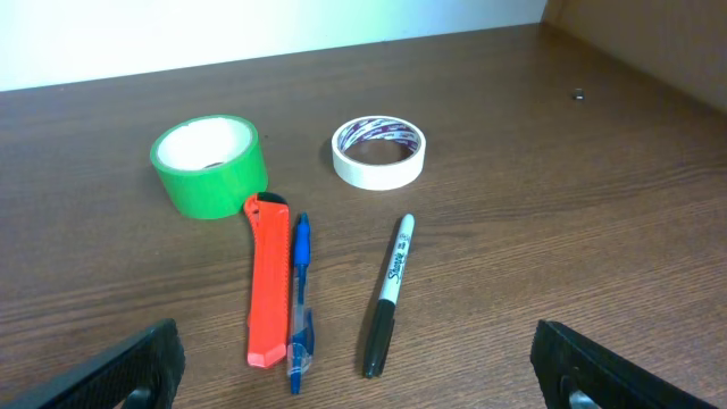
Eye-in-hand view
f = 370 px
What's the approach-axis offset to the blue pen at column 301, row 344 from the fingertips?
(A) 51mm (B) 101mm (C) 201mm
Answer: (B)
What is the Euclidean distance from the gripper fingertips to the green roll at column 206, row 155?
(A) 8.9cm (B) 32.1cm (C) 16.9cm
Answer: (B)
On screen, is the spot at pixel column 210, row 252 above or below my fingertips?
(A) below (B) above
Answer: (B)
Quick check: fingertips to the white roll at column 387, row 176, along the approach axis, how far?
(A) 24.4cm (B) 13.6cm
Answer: (A)
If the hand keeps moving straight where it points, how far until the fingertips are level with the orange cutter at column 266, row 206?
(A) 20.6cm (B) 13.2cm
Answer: (A)
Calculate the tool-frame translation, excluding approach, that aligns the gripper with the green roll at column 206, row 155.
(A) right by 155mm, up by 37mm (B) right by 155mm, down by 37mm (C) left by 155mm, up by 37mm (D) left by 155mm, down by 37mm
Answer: (D)
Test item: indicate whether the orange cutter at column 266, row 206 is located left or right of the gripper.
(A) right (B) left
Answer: (B)
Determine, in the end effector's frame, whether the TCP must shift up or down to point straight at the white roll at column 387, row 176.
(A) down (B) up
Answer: (A)
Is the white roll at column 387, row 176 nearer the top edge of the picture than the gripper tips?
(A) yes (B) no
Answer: (A)
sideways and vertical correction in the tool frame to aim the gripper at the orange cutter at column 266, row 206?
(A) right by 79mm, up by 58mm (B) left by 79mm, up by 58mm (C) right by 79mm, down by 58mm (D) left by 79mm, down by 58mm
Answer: (D)
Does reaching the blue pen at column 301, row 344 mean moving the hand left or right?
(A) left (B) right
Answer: (A)
